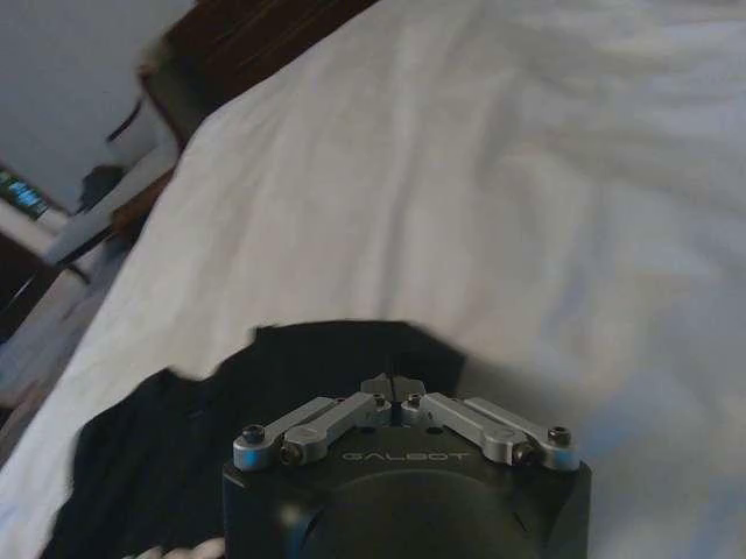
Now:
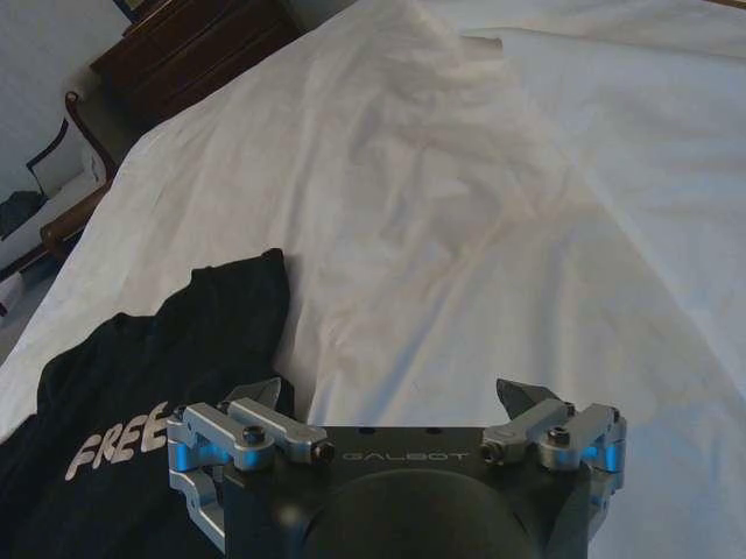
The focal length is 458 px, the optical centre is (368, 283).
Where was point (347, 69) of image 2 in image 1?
[458, 40]
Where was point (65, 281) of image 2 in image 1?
[122, 291]
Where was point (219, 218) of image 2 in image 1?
[289, 242]
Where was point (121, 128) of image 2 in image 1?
[193, 102]
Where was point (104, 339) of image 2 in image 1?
[147, 402]
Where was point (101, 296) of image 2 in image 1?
[153, 326]
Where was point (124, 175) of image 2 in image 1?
[186, 164]
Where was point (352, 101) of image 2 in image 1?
[470, 88]
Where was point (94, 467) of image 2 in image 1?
out of view
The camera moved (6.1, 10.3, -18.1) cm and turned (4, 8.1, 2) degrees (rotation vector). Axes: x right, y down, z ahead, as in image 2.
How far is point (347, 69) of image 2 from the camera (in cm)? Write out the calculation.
In image 1: (458, 40)
Lens distortion: small
With the camera's turn undone = (458, 40) rotated by (-4, -8.1, -2) degrees = (383, 81)
Parallax in x = 383 - 347 = 36 px
Pixels from centre = 383 - 368 = 15 px
Depth = (focal length * move right - pixels from centre * move ahead) / parallax = (458 * 6.1 - 15 * (-18.1)) / 36 = (2793.8 - (-271.5)) / 36 = 3065.3 / 36 = 85.1 cm
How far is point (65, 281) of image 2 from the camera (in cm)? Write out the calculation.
In image 1: (122, 291)
Lens distortion: small
With the camera's turn undone = (122, 291) rotated by (-4, -8.1, -2) degrees = (31, 336)
Parallax in y = 336 - 281 = 55 px
Pixels from centre = 336 - 283 = 53 px
Depth = (focal length * move down - pixels from centre * move ahead) / parallax = (458 * 10.3 - 53 * (-18.1)) / 55 = (4717.4 - (-959.3)) / 55 = 5676.7 / 55 = 103.2 cm
